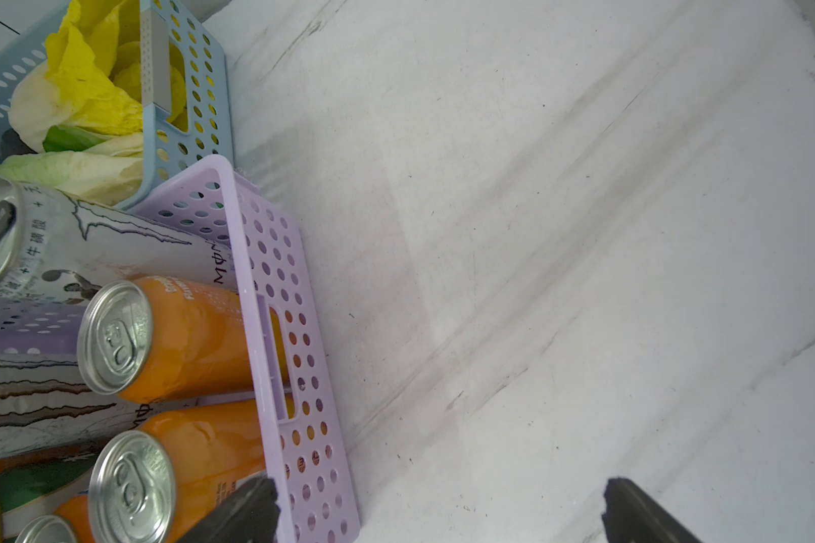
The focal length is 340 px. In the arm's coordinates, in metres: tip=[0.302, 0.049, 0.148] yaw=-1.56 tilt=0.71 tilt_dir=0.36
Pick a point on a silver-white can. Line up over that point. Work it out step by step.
Silver-white can: at (50, 245)
Where the gripper would land: (501, 428)
Gap right in the picture ≈ -0.197 m
Gap up in the picture ≈ 0.086 m
Picture right, in the arm's axes = (cos(yaw), sin(yaw)) = (cos(-1.56), sin(-1.56)) = (0.011, -1.000)
Picture up, in the arm's axes = (-sin(yaw), cos(yaw)) = (1.000, 0.011)
Move = gap right × picture right + gap up × picture up = -0.197 × (0.011, -1.000) + 0.086 × (1.000, 0.011) = (0.084, 0.198) m
Target = tip + move = (0.302, 0.049) + (0.084, 0.198) = (0.386, 0.247) m
Length of the move = √(0.084² + 0.198²) = 0.215 m
Lined up to begin with (within 0.02 m)? 0.215 ≥ 0.02, so no
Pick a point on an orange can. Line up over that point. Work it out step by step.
Orange can: at (161, 346)
Where the gripper would land: (501, 428)
Gap right in the picture ≈ -0.152 m
Gap up in the picture ≈ 0.043 m
Picture right, in the arm's axes = (cos(yaw), sin(yaw)) = (cos(-1.56), sin(-1.56)) = (0.011, -1.000)
Picture up, in the arm's axes = (-sin(yaw), cos(yaw)) = (1.000, 0.011)
Move = gap right × picture right + gap up × picture up = -0.152 × (0.011, -1.000) + 0.043 × (1.000, 0.011) = (0.041, 0.152) m
Target = tip + move = (0.302, 0.049) + (0.041, 0.152) = (0.343, 0.201) m
Length of the move = √(0.041² + 0.152²) = 0.157 m
Lined up to begin with (within 0.02 m)? 0.157 ≥ 0.02, so no
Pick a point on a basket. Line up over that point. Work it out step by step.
Basket: at (172, 148)
Where the gripper would land: (501, 428)
Gap right in the picture ≈ -0.225 m
Gap up in the picture ≈ 0.180 m
Picture right, in the arm's axes = (cos(yaw), sin(yaw)) = (cos(-1.56), sin(-1.56)) = (0.011, -1.000)
Picture up, in the arm's axes = (-sin(yaw), cos(yaw)) = (1.000, 0.011)
Move = gap right × picture right + gap up × picture up = -0.225 × (0.011, -1.000) + 0.180 × (1.000, 0.011) = (0.178, 0.227) m
Target = tip + move = (0.302, 0.049) + (0.178, 0.227) = (0.480, 0.276) m
Length of the move = √(0.178² + 0.227²) = 0.288 m
Lined up to begin with (within 0.02 m)? 0.288 ≥ 0.02, so no
